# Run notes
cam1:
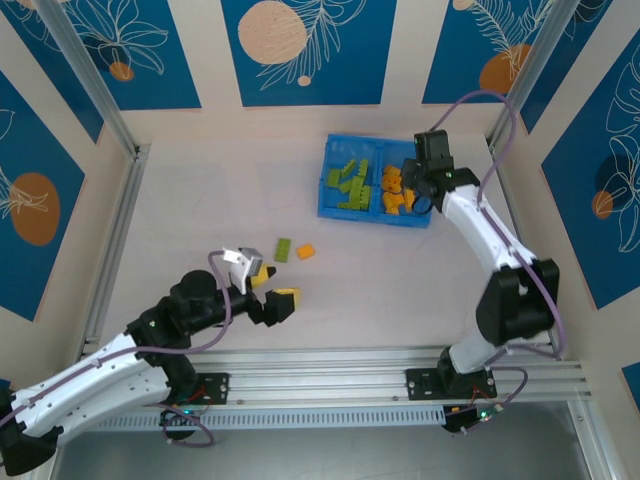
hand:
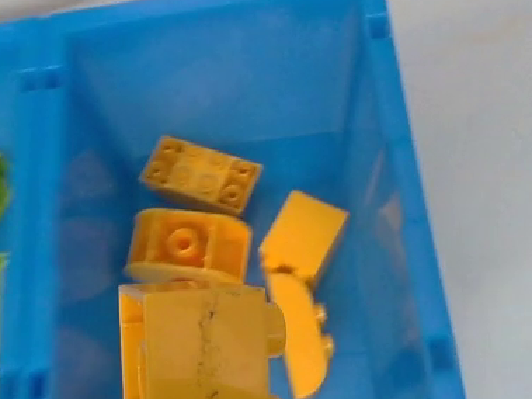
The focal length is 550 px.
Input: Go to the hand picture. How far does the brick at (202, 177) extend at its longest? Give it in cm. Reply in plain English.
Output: Physically, the brick at (202, 177) is about 6.4 cm in length.
